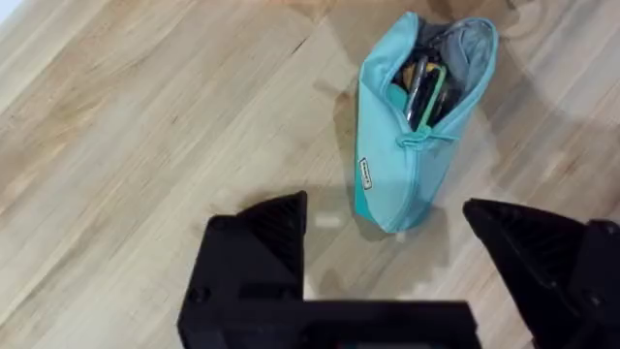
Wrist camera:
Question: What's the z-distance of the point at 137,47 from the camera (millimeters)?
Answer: ~443 mm

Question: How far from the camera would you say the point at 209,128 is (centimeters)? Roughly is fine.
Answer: ~43 cm

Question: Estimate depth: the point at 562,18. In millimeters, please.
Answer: ~426 mm

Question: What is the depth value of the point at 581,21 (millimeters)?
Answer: ~424 mm

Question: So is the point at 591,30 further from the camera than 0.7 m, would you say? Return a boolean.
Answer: false

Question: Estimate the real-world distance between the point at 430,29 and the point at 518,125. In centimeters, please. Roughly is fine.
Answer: ~15 cm

